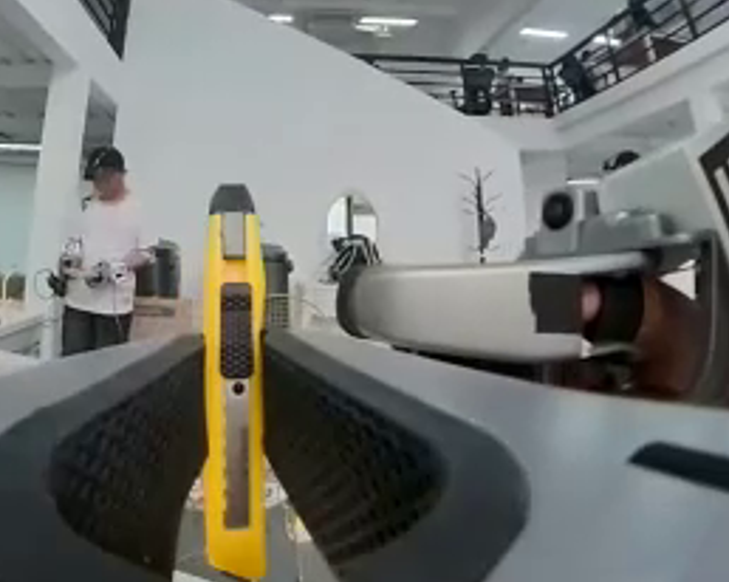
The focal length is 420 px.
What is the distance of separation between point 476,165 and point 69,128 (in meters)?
3.505

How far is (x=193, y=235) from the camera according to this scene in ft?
10.465

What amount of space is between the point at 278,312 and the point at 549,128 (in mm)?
4345

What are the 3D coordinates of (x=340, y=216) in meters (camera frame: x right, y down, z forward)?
(-0.186, -0.607, 3.557)

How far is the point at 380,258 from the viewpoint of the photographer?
3.660m

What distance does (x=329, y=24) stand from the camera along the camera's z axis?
19.546 ft

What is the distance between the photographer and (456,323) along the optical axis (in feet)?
0.457

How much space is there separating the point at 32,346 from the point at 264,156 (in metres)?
2.272

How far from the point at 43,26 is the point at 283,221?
7.605 feet

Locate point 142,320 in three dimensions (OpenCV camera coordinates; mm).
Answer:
(-1343, 253, 2495)

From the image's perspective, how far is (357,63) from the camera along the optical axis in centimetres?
361.7

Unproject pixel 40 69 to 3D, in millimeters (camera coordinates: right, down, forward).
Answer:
(-2724, -1754, 2566)

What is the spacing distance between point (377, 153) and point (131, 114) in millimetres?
2213

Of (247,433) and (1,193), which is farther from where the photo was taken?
(1,193)

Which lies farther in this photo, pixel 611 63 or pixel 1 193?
pixel 611 63

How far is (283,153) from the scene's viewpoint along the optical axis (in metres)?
3.410

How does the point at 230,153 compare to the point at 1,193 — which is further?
the point at 1,193

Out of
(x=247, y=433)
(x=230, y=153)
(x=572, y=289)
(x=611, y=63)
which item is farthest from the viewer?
(x=611, y=63)

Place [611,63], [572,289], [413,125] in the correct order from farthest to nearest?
[611,63]
[413,125]
[572,289]

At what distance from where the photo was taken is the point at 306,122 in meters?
3.464

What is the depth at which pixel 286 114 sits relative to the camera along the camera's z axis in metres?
3.410

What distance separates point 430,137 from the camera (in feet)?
12.572

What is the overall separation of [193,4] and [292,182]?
201.9 centimetres
